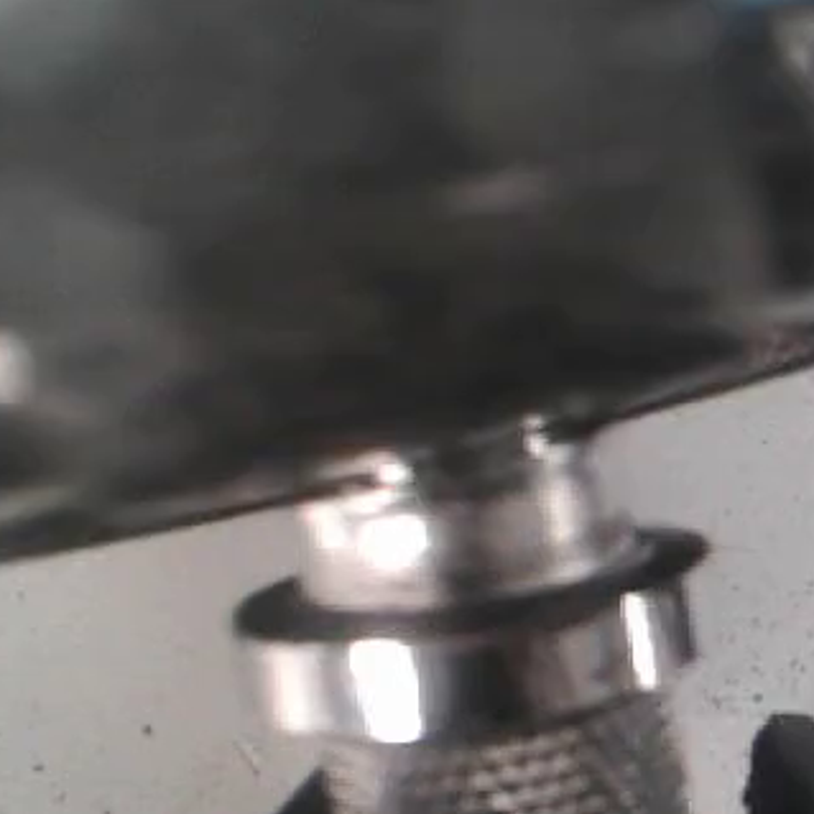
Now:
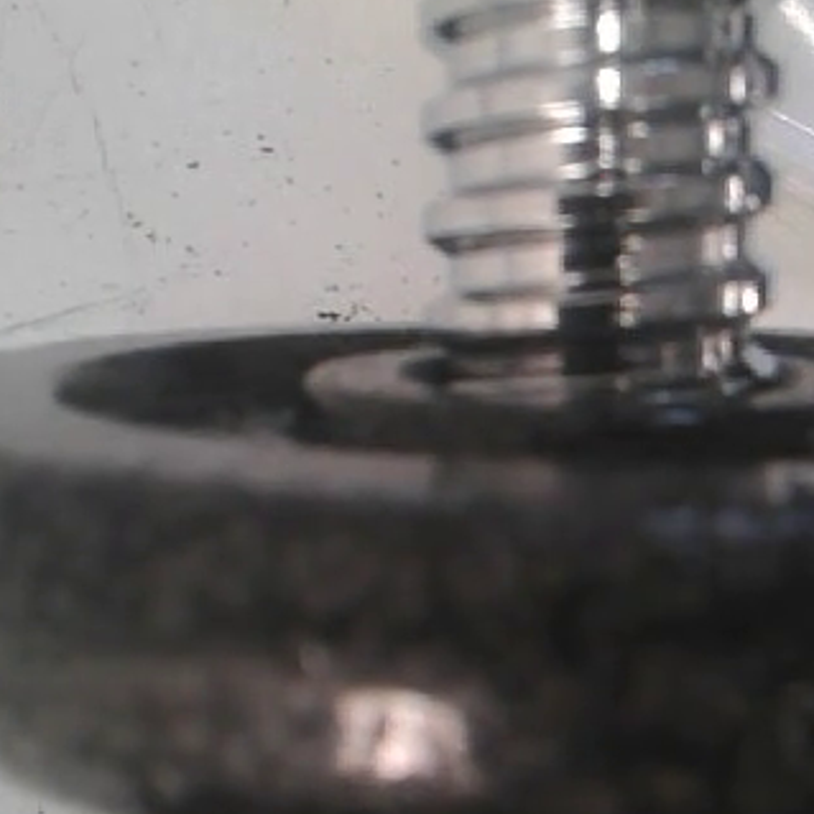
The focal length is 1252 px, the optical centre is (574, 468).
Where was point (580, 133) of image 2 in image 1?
out of view
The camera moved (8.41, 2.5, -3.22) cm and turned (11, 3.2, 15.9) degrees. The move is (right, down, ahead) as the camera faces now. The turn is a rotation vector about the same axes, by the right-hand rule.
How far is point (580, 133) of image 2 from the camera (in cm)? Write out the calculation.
In image 1: out of view, so can't triangulate
Depth by eye ≈ 8.4 cm
